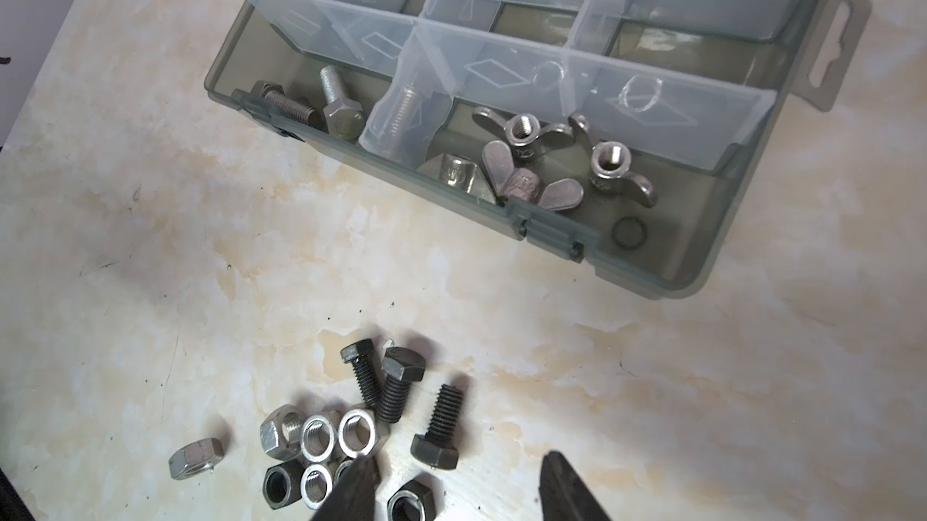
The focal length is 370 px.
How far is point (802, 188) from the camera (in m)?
0.157
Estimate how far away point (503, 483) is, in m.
0.175
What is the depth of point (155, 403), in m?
0.264
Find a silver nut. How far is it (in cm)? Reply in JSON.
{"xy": [197, 456], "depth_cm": 21.8}
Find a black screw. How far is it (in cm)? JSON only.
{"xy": [356, 355], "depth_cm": 19.6}
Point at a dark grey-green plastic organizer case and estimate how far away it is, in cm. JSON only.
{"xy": [675, 46], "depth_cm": 18.5}
